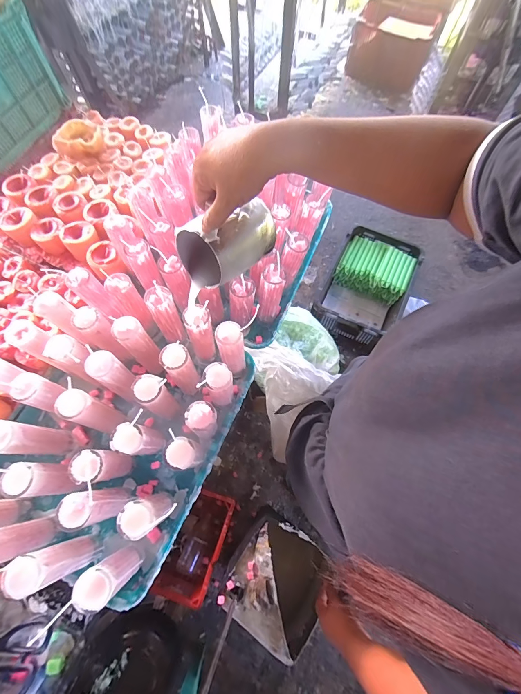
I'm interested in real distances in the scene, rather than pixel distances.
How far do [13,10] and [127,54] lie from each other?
101.5cm

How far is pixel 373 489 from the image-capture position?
0.210 meters

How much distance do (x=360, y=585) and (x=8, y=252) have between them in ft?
2.843

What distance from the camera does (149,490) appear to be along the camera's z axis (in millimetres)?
526

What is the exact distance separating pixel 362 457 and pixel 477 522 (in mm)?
81

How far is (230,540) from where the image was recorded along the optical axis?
1.135 metres

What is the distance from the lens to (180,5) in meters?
1.757

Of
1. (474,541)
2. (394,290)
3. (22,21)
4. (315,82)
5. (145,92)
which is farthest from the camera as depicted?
(145,92)

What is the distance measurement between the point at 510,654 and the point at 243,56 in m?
2.310

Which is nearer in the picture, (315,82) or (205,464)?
(205,464)

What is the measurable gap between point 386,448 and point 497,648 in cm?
10.2

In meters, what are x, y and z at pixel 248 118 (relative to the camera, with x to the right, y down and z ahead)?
(-0.026, -0.486, 0.660)

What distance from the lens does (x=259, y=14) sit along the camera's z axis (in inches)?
65.56

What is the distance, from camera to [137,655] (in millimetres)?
902

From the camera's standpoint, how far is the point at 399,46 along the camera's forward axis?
1855 millimetres

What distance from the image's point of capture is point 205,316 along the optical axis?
491 millimetres

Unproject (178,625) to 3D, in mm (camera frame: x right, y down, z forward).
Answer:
(-277, 939, 1045)

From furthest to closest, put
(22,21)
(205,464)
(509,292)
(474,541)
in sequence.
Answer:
1. (22,21)
2. (205,464)
3. (509,292)
4. (474,541)

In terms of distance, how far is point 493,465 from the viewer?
16.6 centimetres

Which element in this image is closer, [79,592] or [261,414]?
[79,592]

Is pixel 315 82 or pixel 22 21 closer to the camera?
pixel 22 21

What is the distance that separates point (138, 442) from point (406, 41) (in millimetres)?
2618

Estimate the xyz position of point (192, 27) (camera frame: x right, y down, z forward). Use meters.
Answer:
(-0.408, -1.913, 1.860)
